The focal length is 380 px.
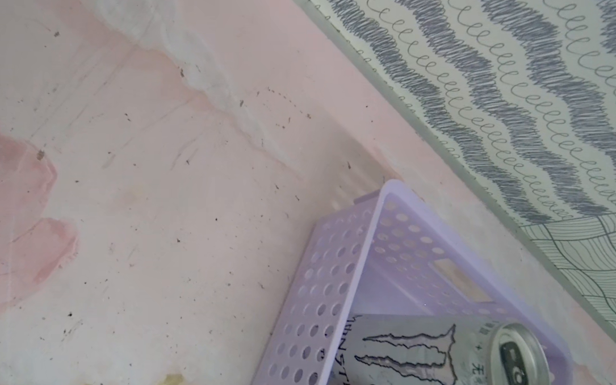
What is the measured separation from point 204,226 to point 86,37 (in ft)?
0.519

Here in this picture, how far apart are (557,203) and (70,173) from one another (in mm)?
562

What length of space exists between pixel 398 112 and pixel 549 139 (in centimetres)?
16.2

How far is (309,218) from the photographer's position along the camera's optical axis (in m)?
0.354

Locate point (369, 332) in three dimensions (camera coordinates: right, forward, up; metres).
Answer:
(0.039, 0.271, -0.089)

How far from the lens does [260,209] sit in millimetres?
320

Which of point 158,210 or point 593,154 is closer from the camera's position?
point 158,210

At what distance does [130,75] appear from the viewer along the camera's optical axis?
0.896ft

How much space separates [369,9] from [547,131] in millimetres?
229

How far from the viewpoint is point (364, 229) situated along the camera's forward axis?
0.935 feet

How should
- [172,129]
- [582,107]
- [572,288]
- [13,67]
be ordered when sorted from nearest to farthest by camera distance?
[13,67] < [172,129] < [582,107] < [572,288]

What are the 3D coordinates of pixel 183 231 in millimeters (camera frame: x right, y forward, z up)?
(-94, 273, -27)

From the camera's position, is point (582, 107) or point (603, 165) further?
point (603, 165)

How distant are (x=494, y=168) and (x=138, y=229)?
1.494 feet

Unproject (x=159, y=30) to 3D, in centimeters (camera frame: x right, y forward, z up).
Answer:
(-12.2, 29.7, 12.4)

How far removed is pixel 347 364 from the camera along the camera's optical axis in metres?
0.275

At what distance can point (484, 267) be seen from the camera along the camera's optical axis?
350mm

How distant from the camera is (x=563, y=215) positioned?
56.6cm

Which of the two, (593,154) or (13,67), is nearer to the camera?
(13,67)

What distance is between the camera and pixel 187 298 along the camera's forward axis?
263 millimetres

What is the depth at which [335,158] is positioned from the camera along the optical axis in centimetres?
39.0

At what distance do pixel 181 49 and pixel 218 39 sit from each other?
40mm

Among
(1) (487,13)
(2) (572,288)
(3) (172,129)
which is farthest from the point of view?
(2) (572,288)
